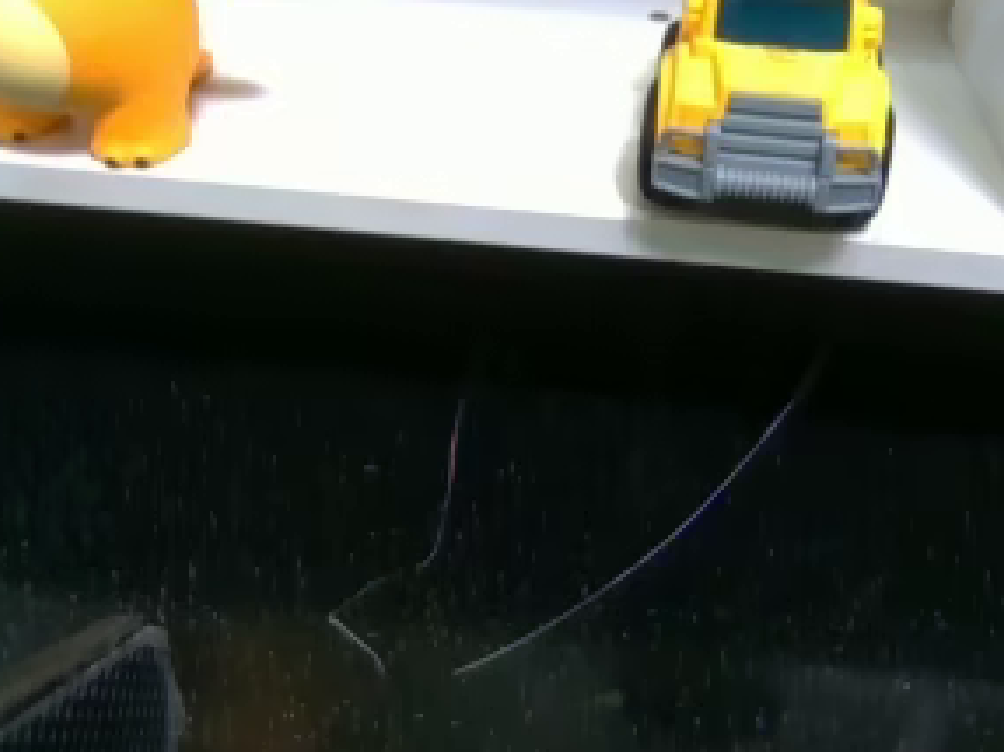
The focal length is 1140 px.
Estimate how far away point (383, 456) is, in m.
0.356
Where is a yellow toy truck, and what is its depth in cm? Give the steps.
Location: (764, 145)
Edges: (667, 36), (879, 63)
Size in pixels = sqrt((879 - 667)**2 + (63 - 36)**2) = 214 px
Physical size ~ 5.3 cm
Distance = focal length * physical size / size in pixels = 1140 * 5.3 / 214 = 28.2 cm
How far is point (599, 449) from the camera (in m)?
0.367
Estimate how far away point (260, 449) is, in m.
0.355
